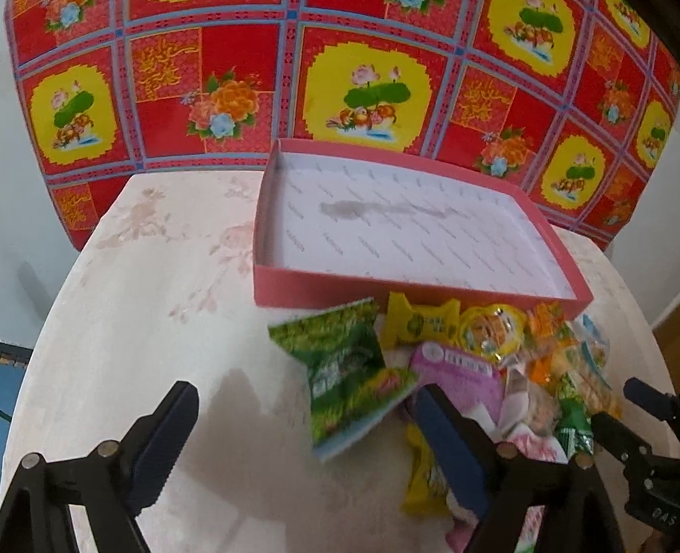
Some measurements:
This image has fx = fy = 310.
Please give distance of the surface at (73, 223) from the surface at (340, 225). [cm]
33 centimetres.

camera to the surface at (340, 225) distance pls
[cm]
23 centimetres.

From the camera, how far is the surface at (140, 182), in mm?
237 millimetres.

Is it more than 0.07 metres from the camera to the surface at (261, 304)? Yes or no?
Yes.

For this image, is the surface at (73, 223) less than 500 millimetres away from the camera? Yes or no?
Yes.

